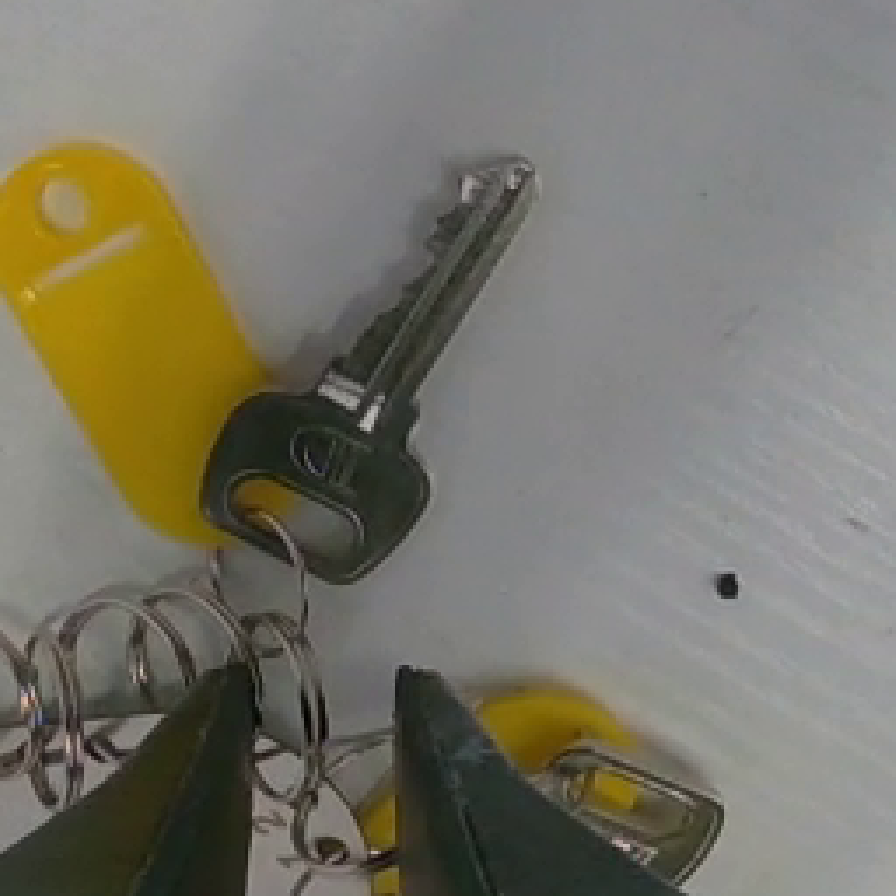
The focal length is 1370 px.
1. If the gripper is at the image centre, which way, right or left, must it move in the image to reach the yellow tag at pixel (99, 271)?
Left
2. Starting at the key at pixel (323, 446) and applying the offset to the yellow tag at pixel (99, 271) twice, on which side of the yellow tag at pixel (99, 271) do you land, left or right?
Left
